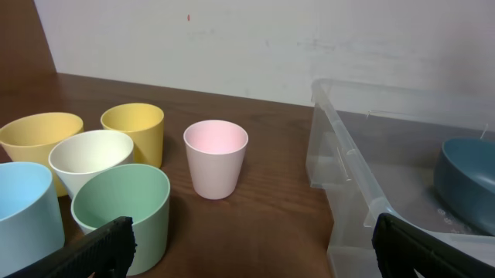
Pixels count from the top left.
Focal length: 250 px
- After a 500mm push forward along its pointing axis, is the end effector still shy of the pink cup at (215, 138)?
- no
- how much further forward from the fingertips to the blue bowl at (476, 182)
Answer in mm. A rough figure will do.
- about 174mm
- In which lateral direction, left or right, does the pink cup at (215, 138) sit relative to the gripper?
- left
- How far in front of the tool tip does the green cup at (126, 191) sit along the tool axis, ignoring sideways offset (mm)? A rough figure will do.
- about 133mm
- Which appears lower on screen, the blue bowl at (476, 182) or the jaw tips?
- the jaw tips
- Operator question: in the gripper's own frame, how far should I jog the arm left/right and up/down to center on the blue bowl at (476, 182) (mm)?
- 272mm to the right / 104mm down
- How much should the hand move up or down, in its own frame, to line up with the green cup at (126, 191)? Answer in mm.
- 87mm down
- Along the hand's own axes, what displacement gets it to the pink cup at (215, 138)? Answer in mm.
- 46mm to the left / 77mm down / 237mm forward
